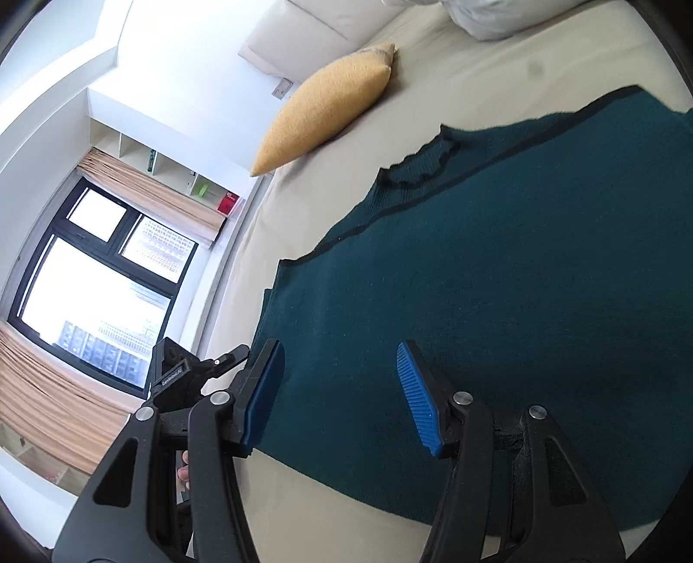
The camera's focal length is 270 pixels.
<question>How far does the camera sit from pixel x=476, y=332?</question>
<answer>15.2 cm</answer>
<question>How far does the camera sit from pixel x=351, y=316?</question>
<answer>26.2 cm</answer>
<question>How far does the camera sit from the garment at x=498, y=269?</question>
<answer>15.6 cm</answer>
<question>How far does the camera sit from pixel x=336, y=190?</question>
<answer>45.1 cm</answer>
